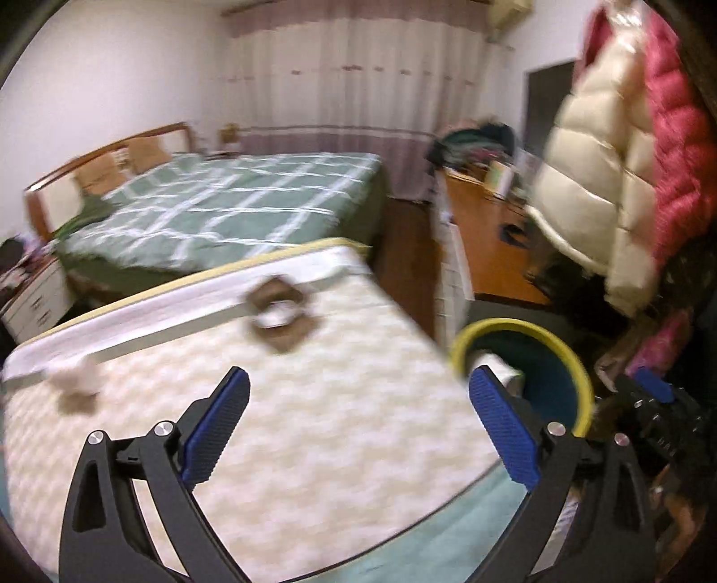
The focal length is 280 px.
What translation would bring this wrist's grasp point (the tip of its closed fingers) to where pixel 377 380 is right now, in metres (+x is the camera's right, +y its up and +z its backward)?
(0.021, -0.045, -0.120)

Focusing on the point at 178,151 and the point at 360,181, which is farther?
the point at 178,151

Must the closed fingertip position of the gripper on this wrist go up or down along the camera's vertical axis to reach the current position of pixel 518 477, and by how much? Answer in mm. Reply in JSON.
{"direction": "down", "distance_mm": 20}

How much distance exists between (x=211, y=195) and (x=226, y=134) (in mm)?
2296

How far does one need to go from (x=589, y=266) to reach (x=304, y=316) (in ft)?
1.544

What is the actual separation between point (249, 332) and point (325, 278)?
12.0cm

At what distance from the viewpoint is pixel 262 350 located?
0.272 m

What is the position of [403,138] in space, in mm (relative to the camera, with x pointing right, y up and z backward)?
(487, 1608, -2478)

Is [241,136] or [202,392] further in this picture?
[241,136]

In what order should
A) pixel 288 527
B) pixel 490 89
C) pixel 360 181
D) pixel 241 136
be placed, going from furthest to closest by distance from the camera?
pixel 241 136 → pixel 490 89 → pixel 360 181 → pixel 288 527

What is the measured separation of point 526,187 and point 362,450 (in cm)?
182.8

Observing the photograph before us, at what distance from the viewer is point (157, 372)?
0.232 meters

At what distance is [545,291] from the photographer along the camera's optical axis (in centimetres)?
65.0

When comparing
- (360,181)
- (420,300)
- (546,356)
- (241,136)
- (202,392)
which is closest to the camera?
(202,392)

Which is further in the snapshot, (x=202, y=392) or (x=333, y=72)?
(x=333, y=72)

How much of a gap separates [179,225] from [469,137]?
2105 mm

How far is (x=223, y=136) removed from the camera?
9.037 ft

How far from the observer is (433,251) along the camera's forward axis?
6.796 feet

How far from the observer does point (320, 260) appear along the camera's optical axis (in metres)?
0.376

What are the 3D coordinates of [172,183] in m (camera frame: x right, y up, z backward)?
(-1.334, 0.820, -1.565)

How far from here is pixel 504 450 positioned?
0.235 feet

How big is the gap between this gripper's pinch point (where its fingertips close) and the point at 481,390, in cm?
6.1

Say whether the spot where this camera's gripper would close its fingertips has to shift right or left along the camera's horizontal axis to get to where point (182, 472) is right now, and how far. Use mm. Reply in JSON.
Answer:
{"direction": "left", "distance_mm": 46}

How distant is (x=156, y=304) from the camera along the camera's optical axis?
0.291m

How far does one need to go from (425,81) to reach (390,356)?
293.2cm

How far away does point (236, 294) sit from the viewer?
326mm

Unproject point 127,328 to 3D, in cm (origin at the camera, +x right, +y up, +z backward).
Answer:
(-29.6, -4.3, -26.4)
